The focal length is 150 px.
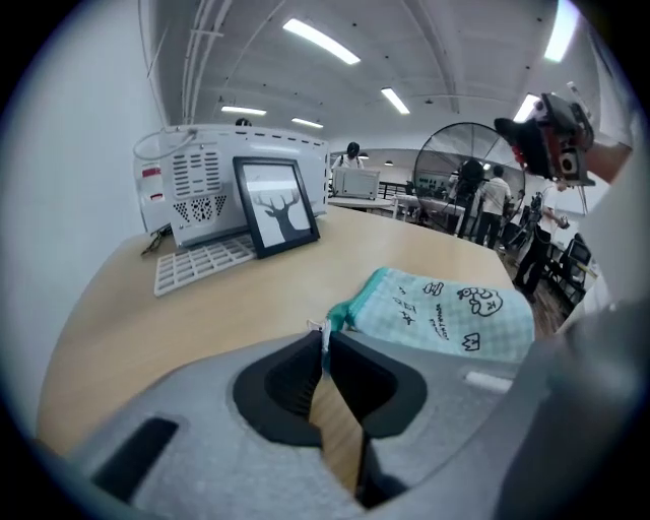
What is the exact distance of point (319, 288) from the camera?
0.691 feet

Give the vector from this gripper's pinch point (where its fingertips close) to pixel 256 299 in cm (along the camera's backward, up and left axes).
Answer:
(-7.6, -0.4, 9.8)

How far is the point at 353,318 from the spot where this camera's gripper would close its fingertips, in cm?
4.1

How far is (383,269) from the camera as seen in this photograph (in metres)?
0.226

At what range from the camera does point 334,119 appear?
14.244 ft

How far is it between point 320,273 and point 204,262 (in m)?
0.221

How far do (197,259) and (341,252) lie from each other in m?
0.297

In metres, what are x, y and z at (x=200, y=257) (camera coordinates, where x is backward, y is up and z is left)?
(-0.261, -0.004, 0.254)

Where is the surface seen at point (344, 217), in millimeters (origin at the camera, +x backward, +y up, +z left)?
(-612, 154, -79)

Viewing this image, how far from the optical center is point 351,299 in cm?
19.4

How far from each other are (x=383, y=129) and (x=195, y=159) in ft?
19.641

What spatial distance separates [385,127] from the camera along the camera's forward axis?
4010 millimetres

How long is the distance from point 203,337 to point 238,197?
0.985 feet

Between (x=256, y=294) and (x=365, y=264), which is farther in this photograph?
(x=365, y=264)

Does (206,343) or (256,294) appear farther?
(256,294)

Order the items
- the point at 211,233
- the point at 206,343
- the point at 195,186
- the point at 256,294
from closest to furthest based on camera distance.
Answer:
the point at 206,343
the point at 256,294
the point at 195,186
the point at 211,233

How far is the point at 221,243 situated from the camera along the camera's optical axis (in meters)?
0.318

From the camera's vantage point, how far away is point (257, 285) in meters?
0.209

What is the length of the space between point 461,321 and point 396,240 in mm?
311

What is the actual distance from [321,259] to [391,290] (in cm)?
14.2

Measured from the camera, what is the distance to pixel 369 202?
3.976 ft

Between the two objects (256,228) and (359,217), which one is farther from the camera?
(359,217)

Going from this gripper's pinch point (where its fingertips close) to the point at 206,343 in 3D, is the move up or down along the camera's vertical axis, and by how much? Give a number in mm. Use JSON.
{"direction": "down", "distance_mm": 38}

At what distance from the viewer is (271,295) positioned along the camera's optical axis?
194mm

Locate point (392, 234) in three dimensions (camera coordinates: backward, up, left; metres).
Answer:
(-0.448, 0.066, -0.208)

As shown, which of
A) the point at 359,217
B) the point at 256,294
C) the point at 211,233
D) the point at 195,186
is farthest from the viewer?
the point at 359,217

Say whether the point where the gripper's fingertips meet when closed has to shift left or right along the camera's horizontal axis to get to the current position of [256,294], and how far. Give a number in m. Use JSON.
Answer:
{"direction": "left", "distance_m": 0.102}
